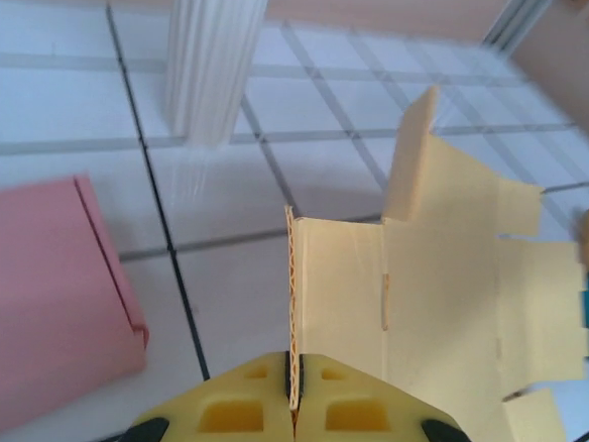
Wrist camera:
Query: What is the distance between the camera and the spot at (121, 430)?
Result: 19.1 cm
Query: Let me know the depth of the spot at (489, 20).
Result: 67.6 cm
Query: Tell me the distance from the viewpoint to the spot at (507, 151).
Result: 47.7 cm
Query: How far into the scene is the spot at (190, 2), counting from the camera?
Result: 23.8 cm
Query: For this image, determine the depth of the spot at (164, 279).
Result: 24.6 cm
Query: Check whether the distance from the camera to the spot at (333, 91) is below 18 cm.
Result: No
Query: Tell me how far it is between the spot at (489, 20) and the spot at (333, 91).
Result: 42.0 cm
